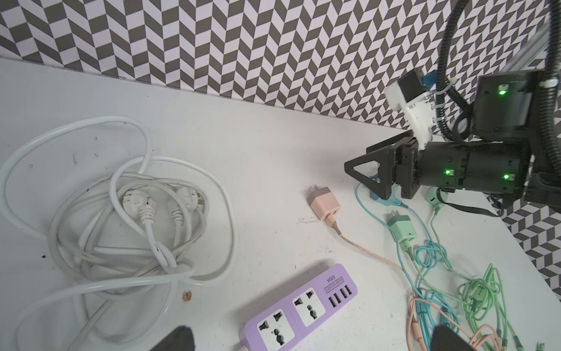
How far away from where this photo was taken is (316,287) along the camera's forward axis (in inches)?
12.09

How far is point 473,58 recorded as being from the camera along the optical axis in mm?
628

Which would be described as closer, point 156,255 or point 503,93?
point 503,93

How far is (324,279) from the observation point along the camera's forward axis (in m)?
0.317

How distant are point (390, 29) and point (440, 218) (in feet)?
1.359

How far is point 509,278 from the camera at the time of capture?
472mm

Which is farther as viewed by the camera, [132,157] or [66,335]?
[132,157]

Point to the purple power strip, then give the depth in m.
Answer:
[300,316], 0.279 m

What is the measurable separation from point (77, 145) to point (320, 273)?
0.380 m

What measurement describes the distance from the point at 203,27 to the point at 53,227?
378mm

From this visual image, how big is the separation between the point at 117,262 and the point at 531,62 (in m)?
1.008

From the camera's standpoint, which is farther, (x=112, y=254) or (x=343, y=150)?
(x=343, y=150)

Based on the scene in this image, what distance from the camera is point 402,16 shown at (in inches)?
20.61

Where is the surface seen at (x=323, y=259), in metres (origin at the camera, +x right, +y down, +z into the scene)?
(0.071, 0.127, 0.372)

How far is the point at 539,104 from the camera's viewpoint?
0.659ft

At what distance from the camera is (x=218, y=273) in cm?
31.5

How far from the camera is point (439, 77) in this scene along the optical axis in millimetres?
268

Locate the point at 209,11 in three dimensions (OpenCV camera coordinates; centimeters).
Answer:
(-11.9, -26.3, 47.2)
